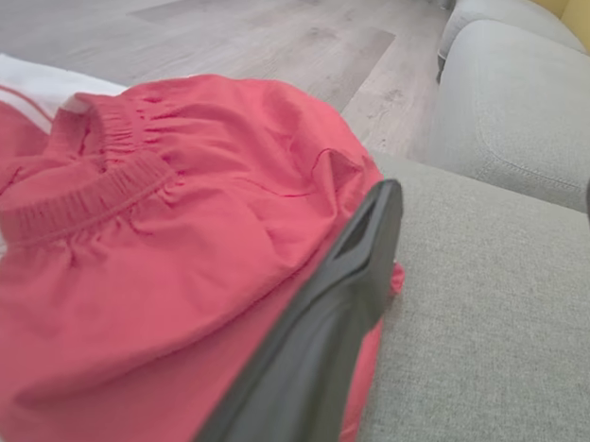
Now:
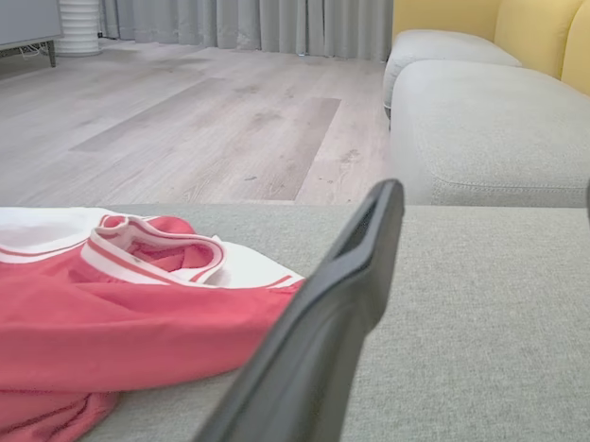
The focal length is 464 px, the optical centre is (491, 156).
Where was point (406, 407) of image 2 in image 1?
[453, 423]
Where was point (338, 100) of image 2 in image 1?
[393, 35]
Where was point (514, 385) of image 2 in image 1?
[568, 428]
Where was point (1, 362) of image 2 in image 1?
[42, 268]
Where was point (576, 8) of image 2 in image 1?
out of view
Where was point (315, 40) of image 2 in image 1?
out of view
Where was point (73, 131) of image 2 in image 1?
out of view
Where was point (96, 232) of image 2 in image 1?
moved
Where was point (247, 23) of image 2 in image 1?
out of view
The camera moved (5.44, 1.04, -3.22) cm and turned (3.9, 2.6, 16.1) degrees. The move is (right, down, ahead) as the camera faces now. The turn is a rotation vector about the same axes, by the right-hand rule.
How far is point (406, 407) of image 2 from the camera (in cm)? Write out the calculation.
Match in image 1: (453, 423)
Lens distortion: small
With the camera's turn undone = (453, 423) rotated by (-3.9, -2.6, -16.1) degrees = (514, 470)
Shift in x = 514 − 406 = 108 px
Pixels from centre = 514 − 491 = 23 px
Depth = (focal length × move right − pixels from centre × move ahead) ÷ shift = (464 × 5.44 − 23 × (-3.22)) ÷ 108 = (2524.16 − (-74.06)) ÷ 108 = 2598.22 ÷ 108 = 24.1 cm
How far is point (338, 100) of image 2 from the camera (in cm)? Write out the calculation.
Match in image 1: (393, 35)
Lens distortion: small
With the camera's turn undone = (393, 35) rotated by (-3.9, -2.6, -16.1) degrees = (347, 101)
Shift in x = 347 − 338 = 9 px, too small to triangulate
Estimated depth ≈ 230.5 cm
